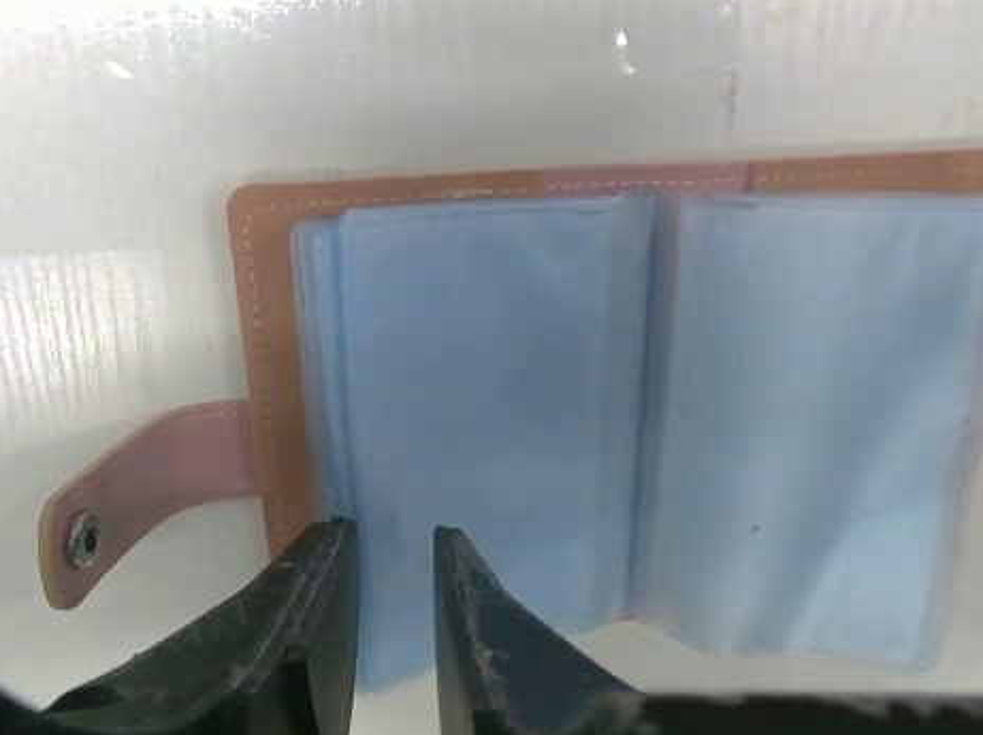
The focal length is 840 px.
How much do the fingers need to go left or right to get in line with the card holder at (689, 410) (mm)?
Right 60 millimeters
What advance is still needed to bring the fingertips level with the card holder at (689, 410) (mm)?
About 33 millimeters
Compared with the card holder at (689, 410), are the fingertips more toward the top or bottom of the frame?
Bottom
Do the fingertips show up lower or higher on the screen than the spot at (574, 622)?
Higher
